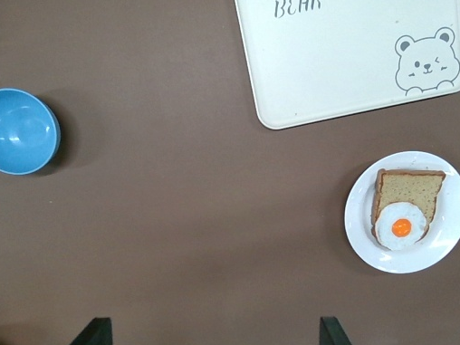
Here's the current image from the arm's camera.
Input: If a lid made to fit the plate at (446, 228) were put over the fried egg at (400, 225), would it be too small?
Output: no
Input: Would the fried egg at (400, 225) fit inside a box that only just holds the plate at (446, 228)?
Output: yes
